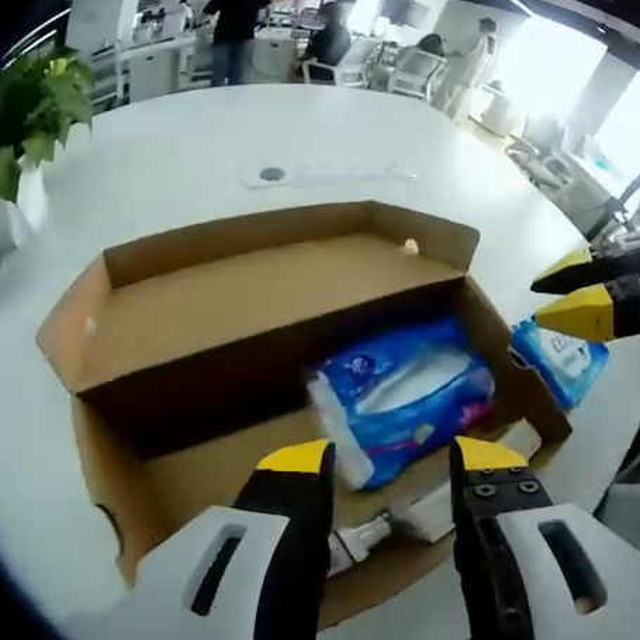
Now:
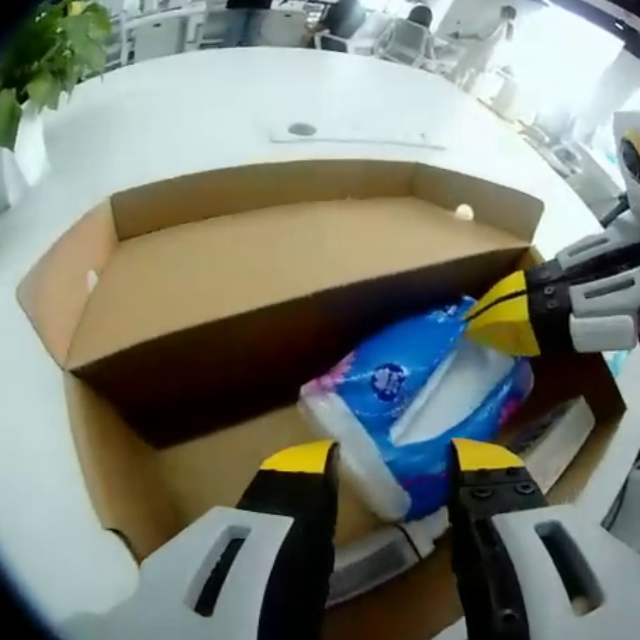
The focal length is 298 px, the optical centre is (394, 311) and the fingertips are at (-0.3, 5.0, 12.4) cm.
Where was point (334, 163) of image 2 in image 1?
[295, 210]
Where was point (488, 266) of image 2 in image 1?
[428, 295]
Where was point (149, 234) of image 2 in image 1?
[139, 282]
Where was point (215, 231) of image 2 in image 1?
[196, 277]
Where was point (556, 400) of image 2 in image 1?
[501, 420]
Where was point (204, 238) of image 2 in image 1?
[187, 283]
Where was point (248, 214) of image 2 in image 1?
[223, 261]
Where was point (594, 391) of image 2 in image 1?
[538, 414]
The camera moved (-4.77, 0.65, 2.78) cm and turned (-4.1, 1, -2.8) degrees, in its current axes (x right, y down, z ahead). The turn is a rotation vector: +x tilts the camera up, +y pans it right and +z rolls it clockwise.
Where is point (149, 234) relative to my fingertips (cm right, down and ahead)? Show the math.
In image 1: (139, 282)
Lens distortion: too large to triangulate
Depth ≈ 16.5 cm
Right of the camera ≈ -18.8 cm
Down from the camera ≈ -5.9 cm
From the fingertips = (right, down, depth) - fingertips = (-18.8, -5.9, 16.5) - (-0.3, 5.0, 12.4) = (-18.5, -10.9, 4.1) cm
Between the fingers? no
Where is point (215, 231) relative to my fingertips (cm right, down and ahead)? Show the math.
In image 1: (196, 277)
Lens distortion: too large to triangulate
Depth ≈ 17.2 cm
Right of the camera ≈ -12.2 cm
Down from the camera ≈ -5.5 cm
From the fingertips = (right, down, depth) - fingertips = (-12.2, -5.5, 17.2) - (-0.3, 5.0, 12.4) = (-11.9, -10.5, 4.8) cm
Between the fingers? no
